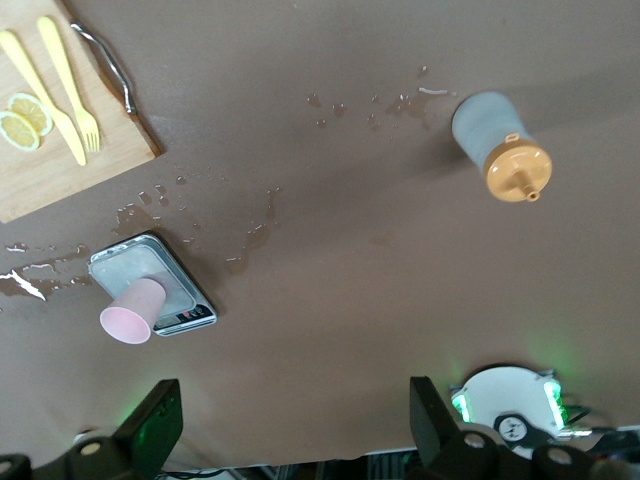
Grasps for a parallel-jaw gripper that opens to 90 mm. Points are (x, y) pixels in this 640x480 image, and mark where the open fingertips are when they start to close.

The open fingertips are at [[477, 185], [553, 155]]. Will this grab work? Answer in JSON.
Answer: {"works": true}

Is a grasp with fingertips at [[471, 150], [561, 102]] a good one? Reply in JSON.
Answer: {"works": false, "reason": "slips"}

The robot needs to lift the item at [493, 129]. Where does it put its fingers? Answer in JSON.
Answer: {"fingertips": [[472, 184], [549, 135]]}

